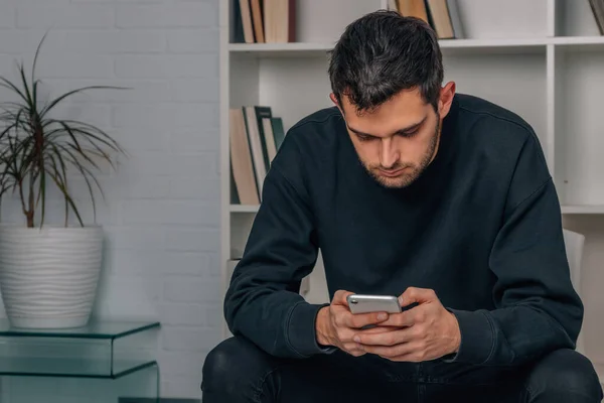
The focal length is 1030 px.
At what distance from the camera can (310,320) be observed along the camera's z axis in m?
1.63

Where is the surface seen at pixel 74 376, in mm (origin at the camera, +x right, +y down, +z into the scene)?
(-615, 473, 2803)

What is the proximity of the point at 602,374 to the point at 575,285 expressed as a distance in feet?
2.33

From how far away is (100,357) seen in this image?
2850 mm

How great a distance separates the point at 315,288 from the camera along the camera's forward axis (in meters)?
3.01

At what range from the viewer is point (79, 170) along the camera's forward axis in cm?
317

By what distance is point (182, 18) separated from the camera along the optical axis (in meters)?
3.10

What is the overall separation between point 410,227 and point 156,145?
1.45 meters

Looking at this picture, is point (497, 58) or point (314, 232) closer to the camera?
point (314, 232)

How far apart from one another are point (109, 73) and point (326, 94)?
67 cm

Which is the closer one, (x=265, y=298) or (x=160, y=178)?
(x=265, y=298)

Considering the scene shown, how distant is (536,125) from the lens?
9.46ft

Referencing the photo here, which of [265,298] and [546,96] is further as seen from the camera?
[546,96]

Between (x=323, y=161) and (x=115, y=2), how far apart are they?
149 centimetres

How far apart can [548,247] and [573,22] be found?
1343mm

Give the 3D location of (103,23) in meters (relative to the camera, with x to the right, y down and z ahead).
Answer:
(-0.60, -0.54, 3.14)

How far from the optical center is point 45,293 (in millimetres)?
2895

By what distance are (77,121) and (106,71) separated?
0.18 meters

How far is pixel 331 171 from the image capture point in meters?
1.87

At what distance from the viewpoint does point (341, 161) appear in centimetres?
188

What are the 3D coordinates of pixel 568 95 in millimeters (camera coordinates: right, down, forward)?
(735, -293, 2855)
